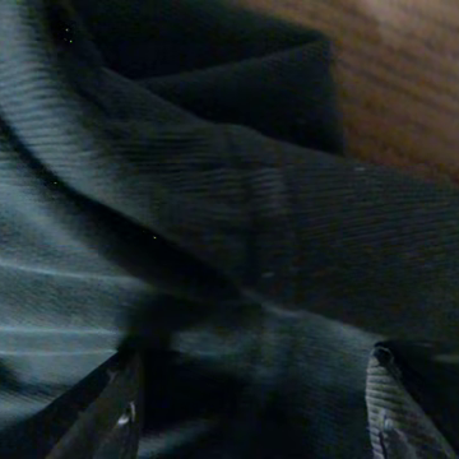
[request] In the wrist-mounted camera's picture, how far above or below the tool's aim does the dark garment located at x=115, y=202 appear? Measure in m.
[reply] 0.04 metres up.
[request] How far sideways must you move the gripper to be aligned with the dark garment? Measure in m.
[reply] 0.03 metres to the left.
